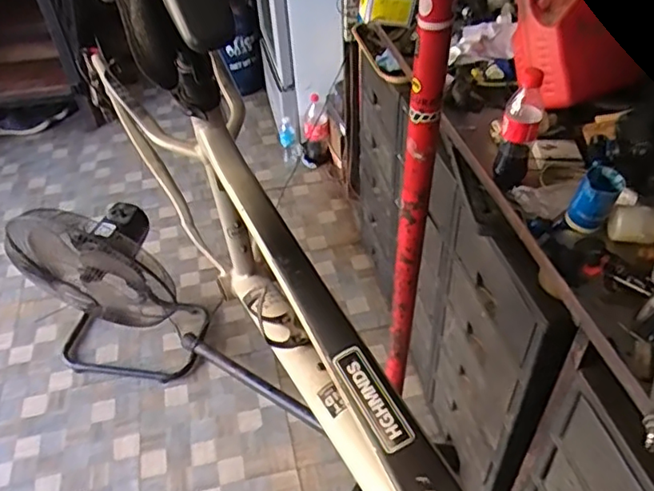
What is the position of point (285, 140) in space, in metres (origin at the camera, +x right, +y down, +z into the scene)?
(-0.167, -0.417, 2.340)

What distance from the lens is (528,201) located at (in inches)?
34.96

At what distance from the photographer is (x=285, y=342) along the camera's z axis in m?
0.674

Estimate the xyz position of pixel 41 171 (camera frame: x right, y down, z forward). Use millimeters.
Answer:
(-1151, -298, 2376)

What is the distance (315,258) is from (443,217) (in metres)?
0.817

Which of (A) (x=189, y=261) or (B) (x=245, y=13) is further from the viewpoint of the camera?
(B) (x=245, y=13)

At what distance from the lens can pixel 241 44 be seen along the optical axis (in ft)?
8.038

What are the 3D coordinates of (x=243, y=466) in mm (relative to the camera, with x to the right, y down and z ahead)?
(-213, 563, 1503)

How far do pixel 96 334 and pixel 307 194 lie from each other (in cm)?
95.6

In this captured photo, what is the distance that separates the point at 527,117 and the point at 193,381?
120.2 cm

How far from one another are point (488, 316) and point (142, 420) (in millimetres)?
1006

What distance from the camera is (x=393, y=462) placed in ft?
1.353

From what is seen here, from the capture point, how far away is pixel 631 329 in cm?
71.7

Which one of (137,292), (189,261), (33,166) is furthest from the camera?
(33,166)

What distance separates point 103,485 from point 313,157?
1369 millimetres

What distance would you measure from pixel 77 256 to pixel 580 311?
1.208 m

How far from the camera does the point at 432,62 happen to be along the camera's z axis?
0.648m

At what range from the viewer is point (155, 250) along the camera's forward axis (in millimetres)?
2066

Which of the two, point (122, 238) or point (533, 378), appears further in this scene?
point (122, 238)

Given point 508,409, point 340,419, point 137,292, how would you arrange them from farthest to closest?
point 137,292, point 508,409, point 340,419

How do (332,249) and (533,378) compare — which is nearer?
(533,378)

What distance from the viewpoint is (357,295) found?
1.887 m

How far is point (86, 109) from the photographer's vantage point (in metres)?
2.491
